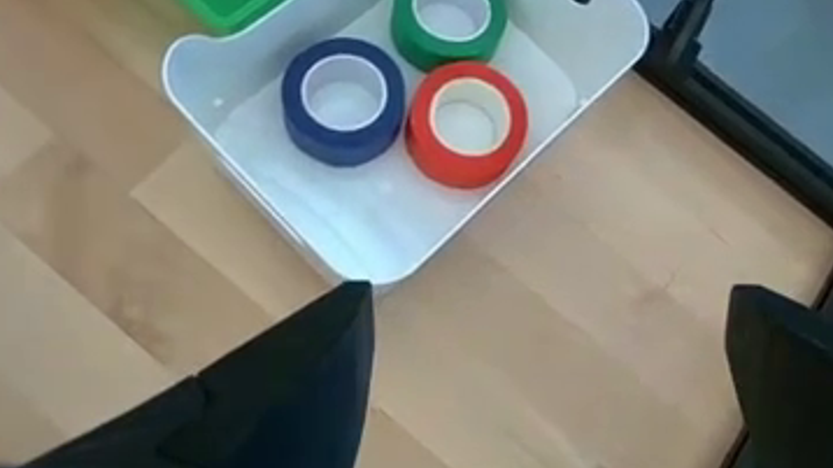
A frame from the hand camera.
Please say if the white bin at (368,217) is on the left or right of the tool. Answer in a sentence.
Answer: In this image, the white bin sits on the gripper's left.
